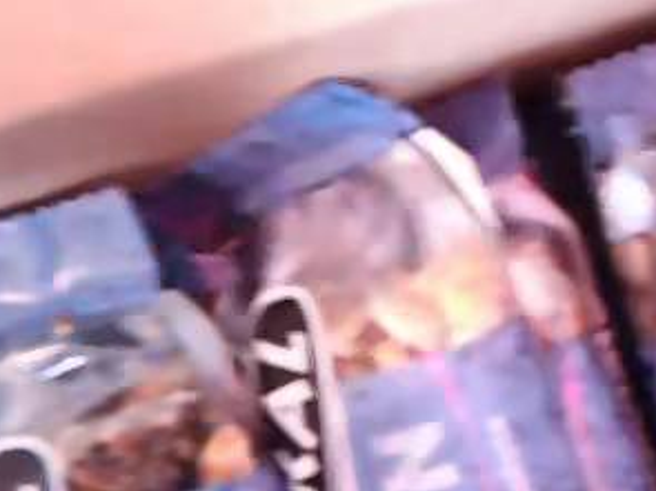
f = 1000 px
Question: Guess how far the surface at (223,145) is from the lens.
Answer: ~12.8 centimeters

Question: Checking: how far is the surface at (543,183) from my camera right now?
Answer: ~13.2 centimeters

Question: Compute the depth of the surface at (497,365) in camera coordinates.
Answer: ~11.6 centimeters

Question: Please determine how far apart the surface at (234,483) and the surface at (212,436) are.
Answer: ~0.6 centimeters

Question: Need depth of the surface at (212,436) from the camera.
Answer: ~12.0 centimeters

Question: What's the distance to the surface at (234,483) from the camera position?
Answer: ~12.0 centimeters

